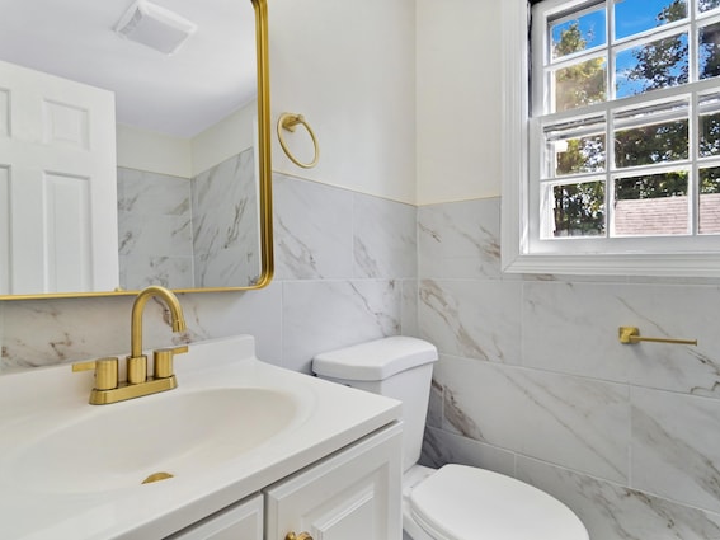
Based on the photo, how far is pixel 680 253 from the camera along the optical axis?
121 cm

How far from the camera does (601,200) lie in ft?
4.66

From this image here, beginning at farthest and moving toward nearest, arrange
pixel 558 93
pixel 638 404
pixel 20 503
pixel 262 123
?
pixel 558 93, pixel 638 404, pixel 262 123, pixel 20 503

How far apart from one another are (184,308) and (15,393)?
1.14ft

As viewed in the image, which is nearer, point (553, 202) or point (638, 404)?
point (638, 404)

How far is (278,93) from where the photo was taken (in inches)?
45.6

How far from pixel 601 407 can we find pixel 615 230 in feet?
1.91

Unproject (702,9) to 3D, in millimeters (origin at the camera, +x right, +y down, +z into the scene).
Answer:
(1033, -787, 1270)

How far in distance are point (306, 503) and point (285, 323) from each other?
2.10ft

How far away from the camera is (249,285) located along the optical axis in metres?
1.07

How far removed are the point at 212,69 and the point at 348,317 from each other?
0.84m

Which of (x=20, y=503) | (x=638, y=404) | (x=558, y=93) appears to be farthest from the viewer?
(x=558, y=93)

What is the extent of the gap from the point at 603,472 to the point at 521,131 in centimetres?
118

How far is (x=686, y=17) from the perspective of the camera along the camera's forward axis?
1.29 meters

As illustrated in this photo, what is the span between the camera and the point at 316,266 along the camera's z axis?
1.27 metres

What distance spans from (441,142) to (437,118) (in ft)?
0.35

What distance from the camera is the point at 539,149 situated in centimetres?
151

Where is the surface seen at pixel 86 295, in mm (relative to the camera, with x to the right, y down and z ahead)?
(-545, 51, 780)

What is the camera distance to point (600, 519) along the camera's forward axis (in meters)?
1.35

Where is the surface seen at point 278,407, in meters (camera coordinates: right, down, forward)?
(-0.16, 0.27, 0.78)

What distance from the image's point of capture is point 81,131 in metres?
0.79

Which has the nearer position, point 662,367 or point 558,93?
point 662,367
